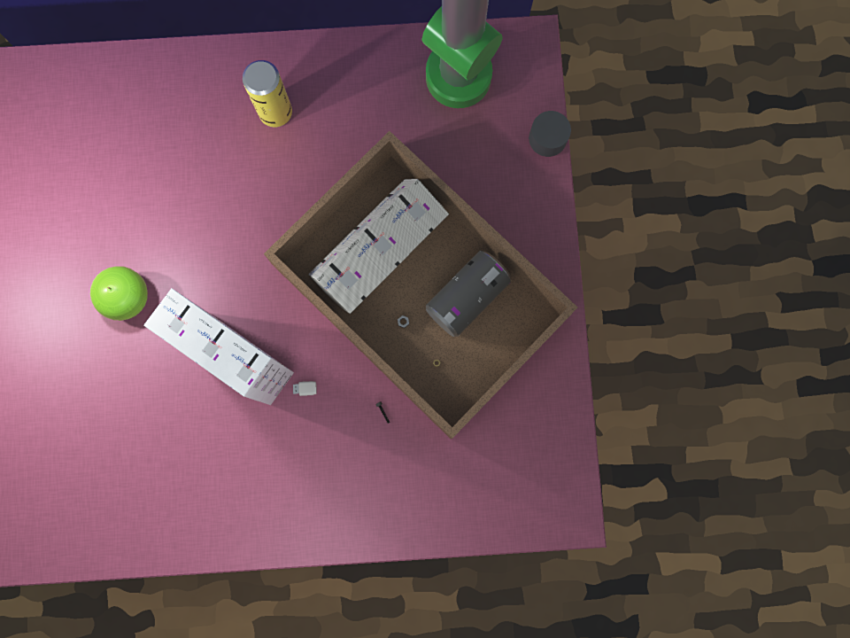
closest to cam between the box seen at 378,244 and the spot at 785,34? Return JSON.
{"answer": "box seen at 378,244"}

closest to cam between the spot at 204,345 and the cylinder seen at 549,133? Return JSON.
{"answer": "spot at 204,345"}

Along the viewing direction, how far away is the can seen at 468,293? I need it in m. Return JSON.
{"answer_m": 1.29}

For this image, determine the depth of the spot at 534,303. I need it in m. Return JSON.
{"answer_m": 1.35}

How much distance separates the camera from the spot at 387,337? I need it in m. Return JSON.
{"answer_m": 1.34}

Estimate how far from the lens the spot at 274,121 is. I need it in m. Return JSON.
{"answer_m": 1.37}

